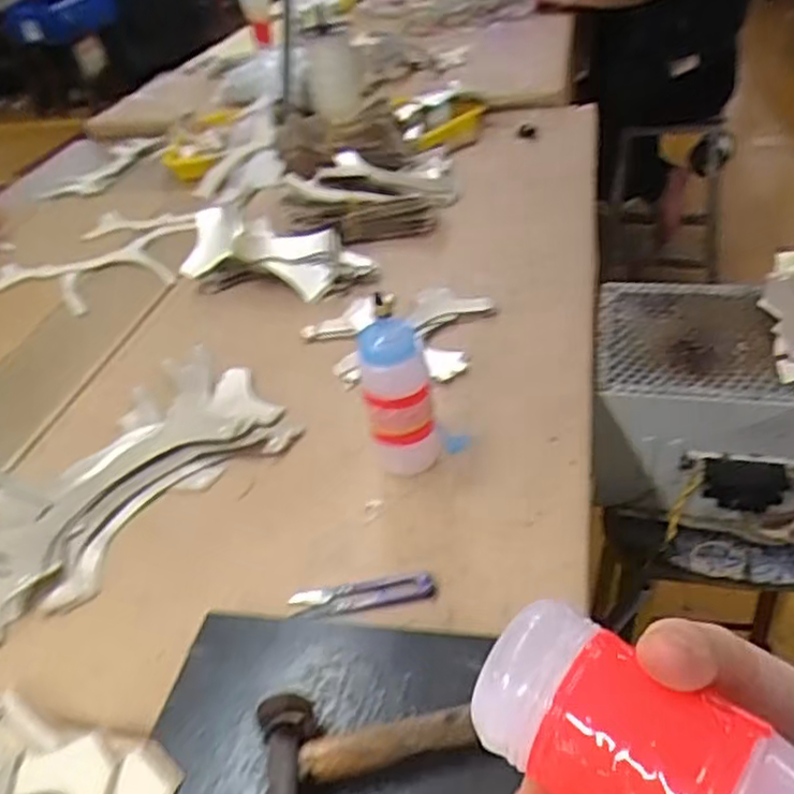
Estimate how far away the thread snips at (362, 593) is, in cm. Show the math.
Edge pixels: (289, 605), (435, 580)
True size ≈ 10.5 cm
Size in pixels = √((435 − 289)² + (605 − 580)²) = 148 px
Focal length ≈ 740 px
Depth = focal length × true size / size in pixels = 740 × 10.5 / 148 = 52.5 cm
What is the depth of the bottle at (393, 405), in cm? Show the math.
Edge pixels: (385, 316), (407, 476)
True size ≈ 13.1 cm
Size in pixels = √((407 − 385)² + (476 − 316)²) = 162 px
Depth = focal length × true size / size in pixels = 740 × 13.1 / 162 = 59.8 cm
